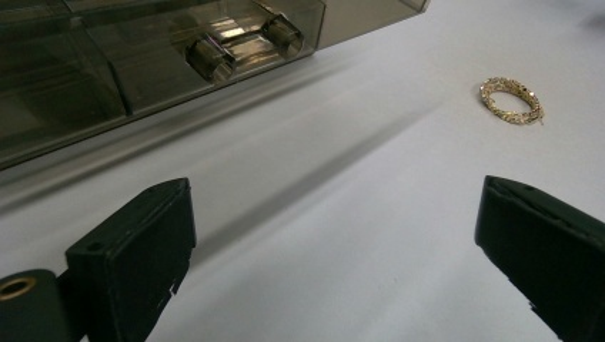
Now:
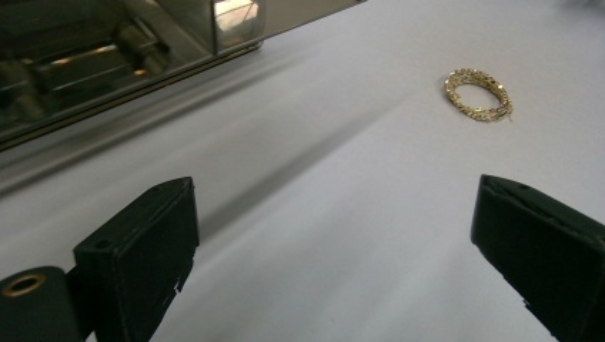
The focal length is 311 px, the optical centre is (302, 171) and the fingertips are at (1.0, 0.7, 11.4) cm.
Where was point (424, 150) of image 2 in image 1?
[463, 146]
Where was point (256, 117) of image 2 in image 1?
[315, 111]
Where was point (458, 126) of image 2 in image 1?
[493, 127]
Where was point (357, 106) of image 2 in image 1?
[401, 106]
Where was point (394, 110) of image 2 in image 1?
[435, 111]
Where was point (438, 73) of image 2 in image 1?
[473, 81]
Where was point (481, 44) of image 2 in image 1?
[511, 57]
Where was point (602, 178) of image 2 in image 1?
out of view
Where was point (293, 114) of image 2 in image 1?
[347, 111]
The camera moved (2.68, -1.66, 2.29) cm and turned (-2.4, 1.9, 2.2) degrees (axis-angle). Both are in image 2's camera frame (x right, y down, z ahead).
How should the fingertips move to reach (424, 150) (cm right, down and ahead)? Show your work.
Same point in image 1: (463, 146)
Lens distortion: small
Without the rotation = (463, 146) rotated by (2.4, -1.9, -2.2) degrees = (450, 127)
Parallax in x = 450 - 424 = 26 px
Pixels from centre = 450 - 302 = 148 px
Depth = (focal length * move right - pixels from centre * move ahead) / parallax = (311 * 2.68 - 148 * 2.29) / 26 = (833.48 - 338.92) / 26 = 494.56 / 26 = 19.0 cm
Right of the camera = (x - centre x) * depth / focal length = (424 - 302) * 19.0 / 311 = 7.5 cm
Down from the camera = (y - centre y) * depth / focal length = (150 - 171) * 19.0 / 311 = -1.3 cm
Offset = (right, down, depth) - fingertips = (7.5, -1.3, 19.0) - (1.0, 0.7, 11.4) = (6.5, -2.0, 7.6) cm
Between the fingers? no
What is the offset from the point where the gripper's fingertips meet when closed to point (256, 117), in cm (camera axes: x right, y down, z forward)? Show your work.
Same point in image 1: (315, 111)
Lens distortion: small
Without the rotation = (315, 111) rotated by (2.4, -1.9, -2.2) degrees = (302, 97)
Parallax in x = 302 - 256 = 46 px
Pixels from centre = 302 - 302 = 0 px
Depth = (focal length * move right - pixels from centre * move ahead) / parallax = (311 * 2.68 - 0 * 2.29) / 46 = (833.48 - 0) / 46 = 833.48 / 46 = 18.1 cm
Right of the camera = (x - centre x) * depth / focal length = (256 - 302) * 18.1 / 311 = -2.7 cm
Down from the camera = (y - centre y) * depth / focal length = (117 - 171) * 18.1 / 311 = -3.1 cm
Offset = (right, down, depth) - fingertips = (-2.7, -3.1, 18.1) - (1.0, 0.7, 11.4) = (-3.7, -3.8, 6.7) cm
Between the fingers? no
